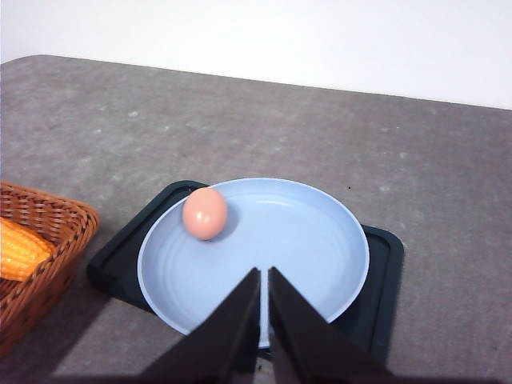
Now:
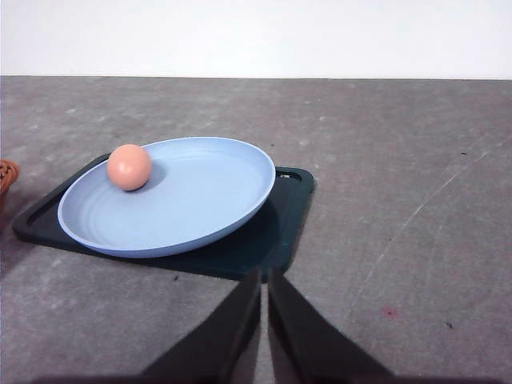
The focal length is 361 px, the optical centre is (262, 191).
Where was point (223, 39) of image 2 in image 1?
[294, 44]
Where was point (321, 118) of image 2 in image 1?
[401, 155]
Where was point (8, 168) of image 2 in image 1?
[88, 218]
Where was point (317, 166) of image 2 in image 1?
[403, 226]
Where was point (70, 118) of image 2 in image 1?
[134, 123]
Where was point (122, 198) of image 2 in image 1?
[198, 248]
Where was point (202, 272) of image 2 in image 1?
hidden
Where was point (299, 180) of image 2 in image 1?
[387, 247]
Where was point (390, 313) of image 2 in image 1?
out of view
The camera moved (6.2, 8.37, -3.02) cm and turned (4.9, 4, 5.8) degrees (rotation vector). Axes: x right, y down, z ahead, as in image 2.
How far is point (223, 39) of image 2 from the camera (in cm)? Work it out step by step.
In image 1: (294, 44)
Lens distortion: small
Corrected for the turn = (294, 44) rotated by (-4.9, -4, -5.8) degrees = (255, 78)
Disparity in y = 78 - 39 = 39 px
Pixels from centre = 78 - 191 = -113 px
Depth = (focal length * move down - pixels from centre * move ahead) / disparity = (361 * 8.37 - (-113) * (-3.02)) / 39 = (3021.57 - 341.26) / 39 = 2680.31 / 39 = 68.7 cm
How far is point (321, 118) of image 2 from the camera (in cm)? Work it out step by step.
In image 1: (401, 155)
Lens distortion: small
Corrected for the turn = (401, 155) rotated by (-4.9, -4, -5.8) degrees = (369, 174)
Disparity in y = 174 - 118 = 56 px
Pixels from centre = 174 - 191 = -17 px
Depth = (focal length * move down - pixels from centre * move ahead) / disparity = (361 * 8.37 - (-17) * (-3.02)) / 56 = (3021.57 - 51.34) / 56 = 2970.23 / 56 = 53.0 cm
